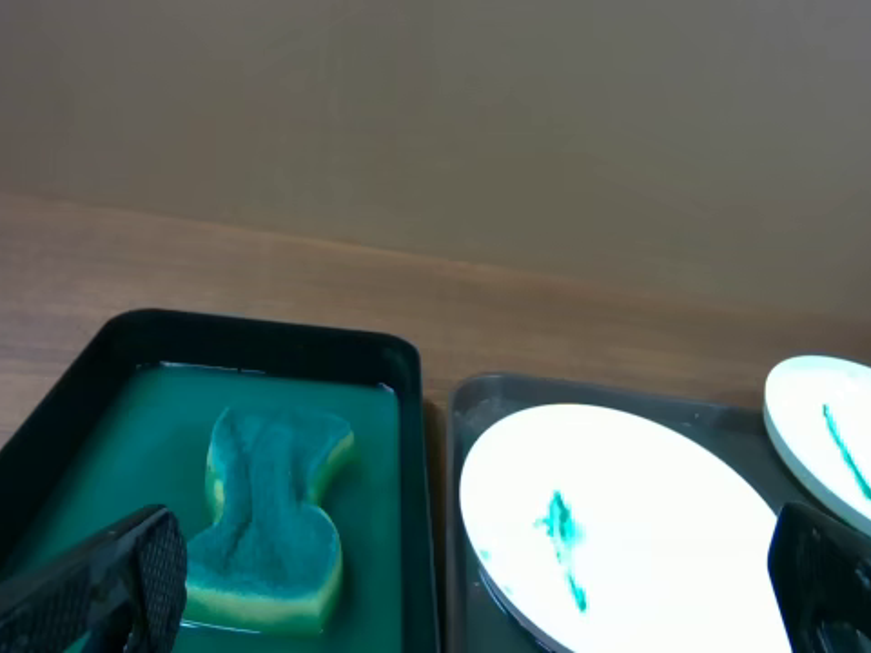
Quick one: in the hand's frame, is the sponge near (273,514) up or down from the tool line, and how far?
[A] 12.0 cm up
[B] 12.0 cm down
[B]
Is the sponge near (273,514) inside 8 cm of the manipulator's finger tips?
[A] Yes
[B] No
[B]
